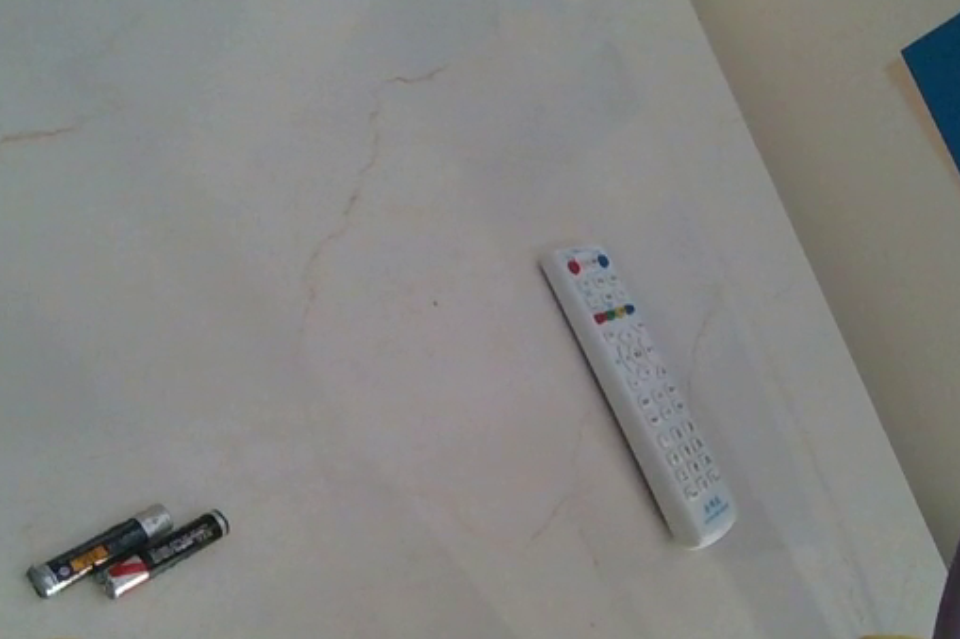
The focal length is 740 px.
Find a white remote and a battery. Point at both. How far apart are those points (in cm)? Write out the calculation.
White remote: at (679, 468), depth ≈ 40.3 cm
Battery: at (148, 524), depth ≈ 23.4 cm
Offset in the image plane ≈ 21.9 cm
Depth offset = 40.3 - 23.4 = 16.9 cm
Total distance = √(offset in the image plane² + depth offset²) = √(21.9² + 16.9²) = 27.7 cm
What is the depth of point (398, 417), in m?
0.32
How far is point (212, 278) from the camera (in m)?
0.29
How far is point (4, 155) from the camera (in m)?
0.25
